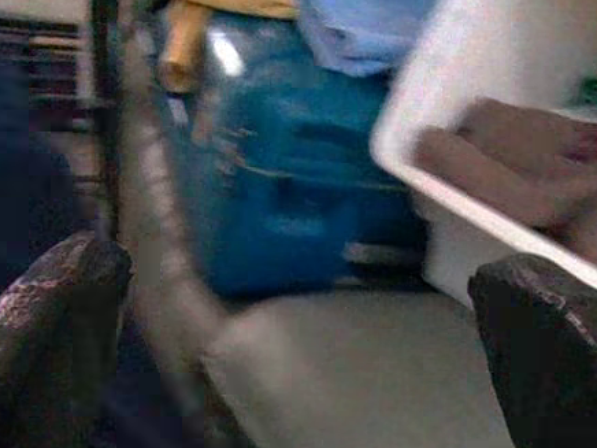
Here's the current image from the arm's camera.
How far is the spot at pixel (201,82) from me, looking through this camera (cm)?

61.1 centimetres

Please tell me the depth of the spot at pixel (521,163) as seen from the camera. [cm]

38.8 centimetres

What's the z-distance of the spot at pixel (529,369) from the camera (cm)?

8.6 centimetres

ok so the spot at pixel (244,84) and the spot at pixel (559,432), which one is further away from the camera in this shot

the spot at pixel (244,84)

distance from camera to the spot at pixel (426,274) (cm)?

54.4 centimetres

